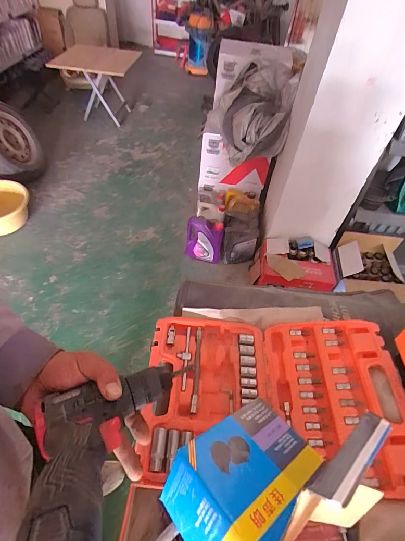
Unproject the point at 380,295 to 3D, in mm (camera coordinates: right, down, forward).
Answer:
(392, 54, 639)

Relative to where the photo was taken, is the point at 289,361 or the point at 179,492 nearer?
the point at 179,492

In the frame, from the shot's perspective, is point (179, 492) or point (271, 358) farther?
point (271, 358)

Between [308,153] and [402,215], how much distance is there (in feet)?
2.156

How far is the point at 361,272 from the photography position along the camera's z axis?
1635 millimetres

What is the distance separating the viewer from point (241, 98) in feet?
5.023

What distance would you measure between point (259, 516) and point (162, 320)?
0.322 metres

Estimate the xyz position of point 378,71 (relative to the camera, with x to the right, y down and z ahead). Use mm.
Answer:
(650, -733, 1071)

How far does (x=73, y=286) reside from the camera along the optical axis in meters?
1.719

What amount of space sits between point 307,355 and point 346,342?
0.243ft

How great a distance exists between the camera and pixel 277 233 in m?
1.817

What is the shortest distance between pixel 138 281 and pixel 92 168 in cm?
138.5

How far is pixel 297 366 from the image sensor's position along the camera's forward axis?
485 mm

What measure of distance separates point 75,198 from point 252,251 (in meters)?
1.426

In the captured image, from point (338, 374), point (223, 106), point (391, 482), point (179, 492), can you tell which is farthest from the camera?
point (223, 106)

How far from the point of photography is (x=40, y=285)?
1707 millimetres

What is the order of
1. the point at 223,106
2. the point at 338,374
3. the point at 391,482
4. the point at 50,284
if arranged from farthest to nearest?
the point at 50,284 > the point at 223,106 > the point at 338,374 > the point at 391,482

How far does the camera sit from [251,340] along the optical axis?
1.713ft

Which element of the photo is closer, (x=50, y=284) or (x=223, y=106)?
(x=223, y=106)

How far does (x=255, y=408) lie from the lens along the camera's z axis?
36.1cm

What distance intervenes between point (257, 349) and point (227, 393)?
9.2 cm

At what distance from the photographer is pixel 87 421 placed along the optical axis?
28.5 centimetres

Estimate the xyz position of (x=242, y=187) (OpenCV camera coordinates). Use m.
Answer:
(0.269, -0.560, 1.958)
